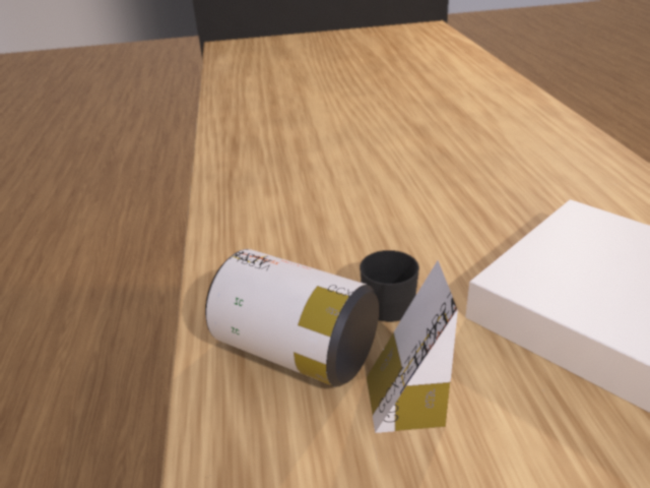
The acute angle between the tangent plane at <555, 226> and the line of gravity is 90 deg.
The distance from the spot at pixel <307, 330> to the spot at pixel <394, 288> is 9.7 cm.
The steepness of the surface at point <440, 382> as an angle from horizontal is 90 deg.
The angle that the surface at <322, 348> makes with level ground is 66 deg.
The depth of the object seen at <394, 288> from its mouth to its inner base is 3.5 cm.
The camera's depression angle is 34 deg.
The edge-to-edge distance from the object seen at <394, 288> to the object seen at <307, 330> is 2.1 cm.
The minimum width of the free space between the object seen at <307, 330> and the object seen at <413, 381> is 0.6 cm.
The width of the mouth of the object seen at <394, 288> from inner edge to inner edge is 4.5 cm.
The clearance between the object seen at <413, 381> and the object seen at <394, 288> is 5.5 cm.
